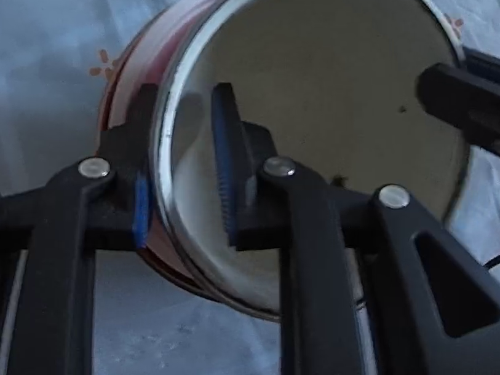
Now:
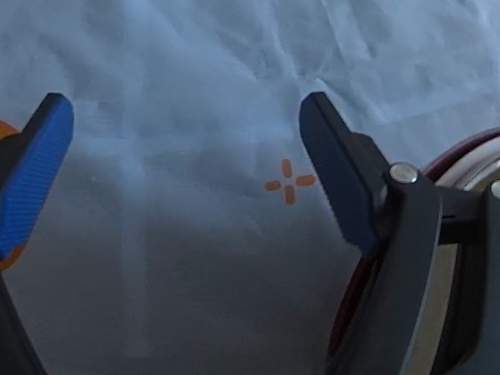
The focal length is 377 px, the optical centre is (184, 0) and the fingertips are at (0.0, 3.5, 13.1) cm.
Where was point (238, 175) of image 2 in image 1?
[68, 69]
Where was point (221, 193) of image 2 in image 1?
[59, 86]
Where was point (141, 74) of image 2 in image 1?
out of view
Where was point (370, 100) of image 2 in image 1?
out of view
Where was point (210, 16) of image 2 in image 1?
out of view
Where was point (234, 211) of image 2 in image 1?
[70, 96]
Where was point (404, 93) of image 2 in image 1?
out of view
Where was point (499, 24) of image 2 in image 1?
out of view
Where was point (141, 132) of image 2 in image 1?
[0, 56]
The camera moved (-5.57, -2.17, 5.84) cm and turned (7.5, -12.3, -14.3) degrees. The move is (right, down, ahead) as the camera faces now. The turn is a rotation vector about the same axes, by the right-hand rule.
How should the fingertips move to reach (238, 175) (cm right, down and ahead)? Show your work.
Match in image 1: (68, 69)
Lens distortion: too large to triangulate
Estimated depth: about 15.0 cm
Right of the camera: about 2.4 cm
Down from the camera: about 7.6 cm
From the fingertips = (right, down, depth) - fingertips = (2.4, 7.6, 15.0) - (0.0, 3.5, 13.1) = (2.4, 4.1, 1.9) cm
Is that point where the fingertips would close? no
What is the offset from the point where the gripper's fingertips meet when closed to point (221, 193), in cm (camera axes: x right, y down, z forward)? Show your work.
Match in image 1: (59, 86)
Lens distortion: too large to triangulate
Estimated depth: about 14.5 cm
Right of the camera: about 1.6 cm
Down from the camera: about 8.2 cm
From the fingertips = (right, down, depth) - fingertips = (1.6, 8.2, 14.5) - (0.0, 3.5, 13.1) = (1.6, 4.7, 1.4) cm
Is that point where the fingertips would close? no
